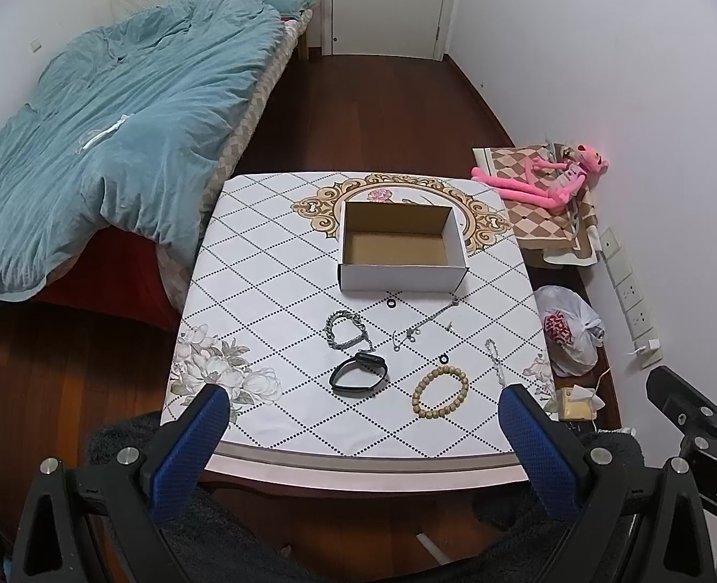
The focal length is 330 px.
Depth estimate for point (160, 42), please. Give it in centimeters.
About 107 centimeters.
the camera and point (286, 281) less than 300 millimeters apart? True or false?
False.
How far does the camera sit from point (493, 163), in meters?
About 1.05 meters.
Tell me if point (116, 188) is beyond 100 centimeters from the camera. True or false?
False.
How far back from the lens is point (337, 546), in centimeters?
About 65 centimeters.
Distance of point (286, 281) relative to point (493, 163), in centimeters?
About 93 centimeters.
